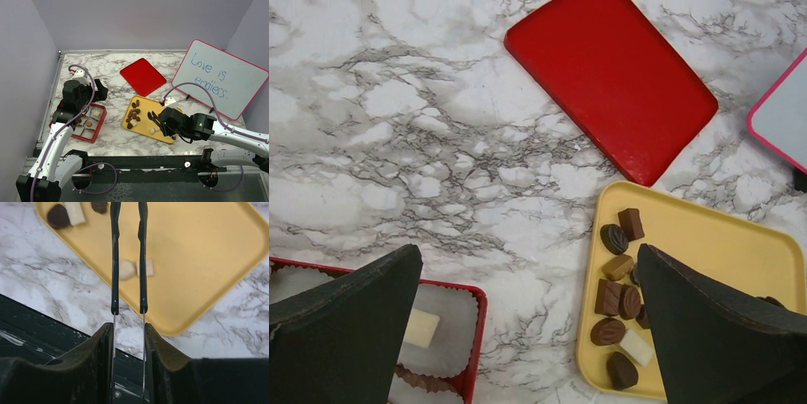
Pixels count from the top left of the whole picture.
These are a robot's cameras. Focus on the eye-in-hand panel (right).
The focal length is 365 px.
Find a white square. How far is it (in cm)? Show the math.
Position in the image: (421, 326)
Edge pixels: (416, 345), (426, 312)
Size in pixels = √((426 − 416)² + (345 − 312)²) = 34 px
Physical size ≈ 2.7 cm
Depth = focal length × physical size / size in pixels = 365 × 2.7 / 34 = 29.0 cm
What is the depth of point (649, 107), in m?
0.47
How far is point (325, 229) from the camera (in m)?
0.32
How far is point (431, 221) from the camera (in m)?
0.35
